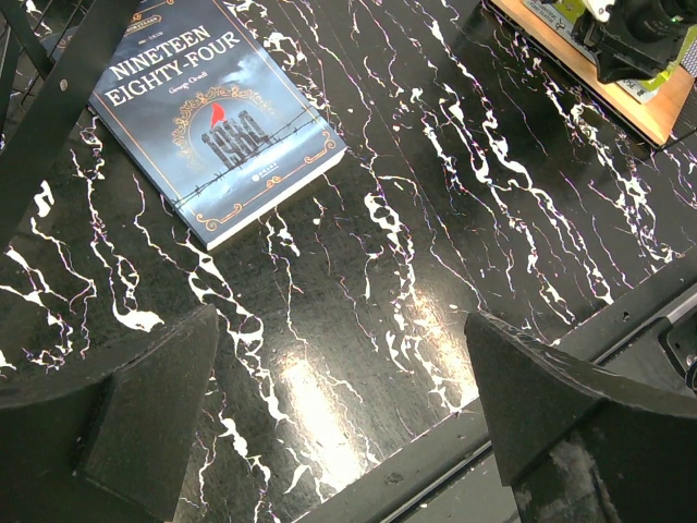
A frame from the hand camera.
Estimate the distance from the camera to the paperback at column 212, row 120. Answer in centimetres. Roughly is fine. 35 centimetres.
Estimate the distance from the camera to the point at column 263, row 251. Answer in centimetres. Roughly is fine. 35 centimetres.
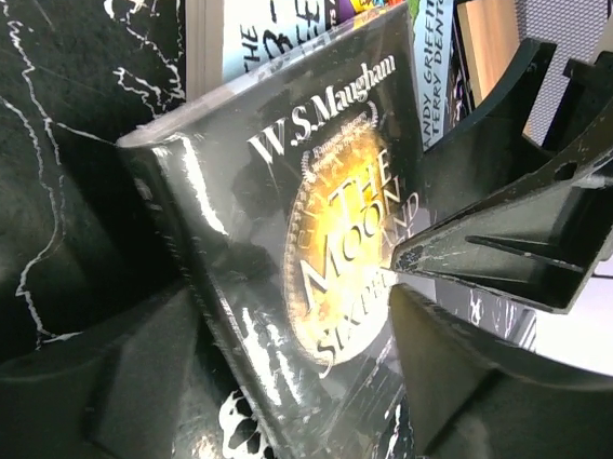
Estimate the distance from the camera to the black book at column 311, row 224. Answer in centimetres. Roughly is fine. 16 centimetres.
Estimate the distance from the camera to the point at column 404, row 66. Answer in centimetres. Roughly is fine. 20 centimetres.
